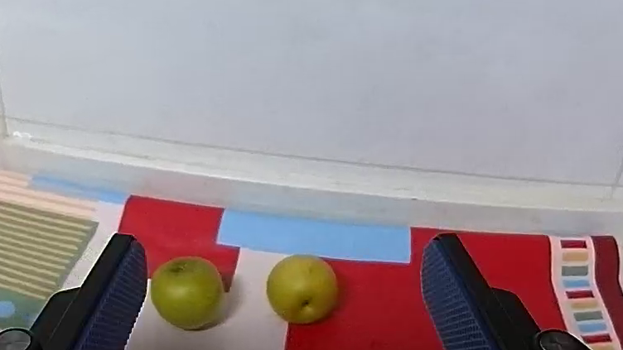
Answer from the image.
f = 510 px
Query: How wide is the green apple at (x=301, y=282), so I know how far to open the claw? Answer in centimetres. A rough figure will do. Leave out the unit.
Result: 5
